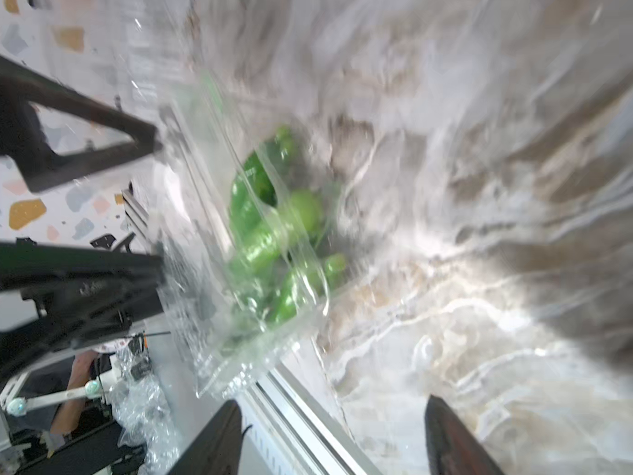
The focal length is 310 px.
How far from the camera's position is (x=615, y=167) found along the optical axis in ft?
0.284

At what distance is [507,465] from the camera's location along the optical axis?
0.421ft

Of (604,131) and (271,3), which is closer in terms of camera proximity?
(604,131)

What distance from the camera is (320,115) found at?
17.7cm

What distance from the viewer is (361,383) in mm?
192

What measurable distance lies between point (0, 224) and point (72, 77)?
27.0cm

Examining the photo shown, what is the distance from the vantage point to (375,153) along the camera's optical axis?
15.3cm

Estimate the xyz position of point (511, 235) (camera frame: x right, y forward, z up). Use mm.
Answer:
(73, 111, 1)

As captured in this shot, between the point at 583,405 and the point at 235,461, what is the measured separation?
0.387 feet

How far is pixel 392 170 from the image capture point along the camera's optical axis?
147 millimetres

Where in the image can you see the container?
[204, 329]

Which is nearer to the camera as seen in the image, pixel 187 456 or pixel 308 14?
pixel 187 456

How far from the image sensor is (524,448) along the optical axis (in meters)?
0.122

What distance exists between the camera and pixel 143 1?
1.185ft

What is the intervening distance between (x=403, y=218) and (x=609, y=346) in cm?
8.5

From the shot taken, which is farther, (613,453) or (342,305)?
(342,305)

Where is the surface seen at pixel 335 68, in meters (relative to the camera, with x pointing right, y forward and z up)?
(0.010, 0.163, 0.083)

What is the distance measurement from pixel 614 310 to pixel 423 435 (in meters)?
0.110
